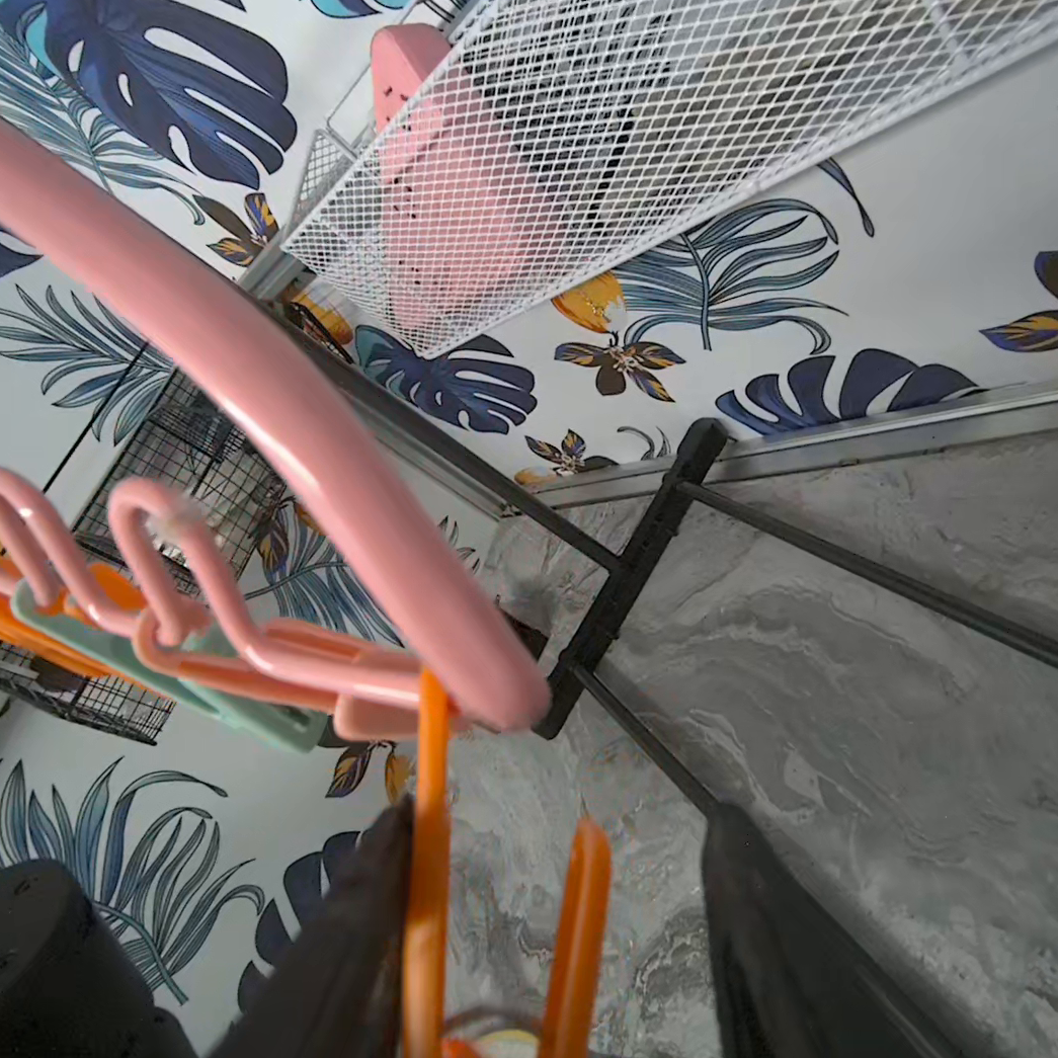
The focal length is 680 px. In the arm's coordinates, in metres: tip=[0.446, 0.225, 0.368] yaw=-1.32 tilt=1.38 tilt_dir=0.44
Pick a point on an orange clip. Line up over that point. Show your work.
Orange clip: at (429, 790)
Spot straight below the gripper: (569, 845)
Error right in the picture: about -0.005 m
Error up in the picture: about 0.001 m
Picture right, in the arm's axes = (cos(yaw), sin(yaw)) = (cos(-1.32), sin(-1.32)) = (0.248, -0.969)
Picture up, in the arm's axes = (-sin(yaw), cos(yaw)) = (0.969, 0.248)
Move = error right * picture right + error up * picture up = -0.005 * (0.248, -0.969) + 0.001 * (0.969, 0.248) = (0.000, 0.005) m
Target = tip + move = (0.446, 0.225) + (0.000, 0.005) = (0.446, 0.230) m
Length of the move = sqrt(0.000^2 + 0.005^2) = 0.005 m
Already lined up (within 0.02 m)? 0.005 < 0.02, so yes
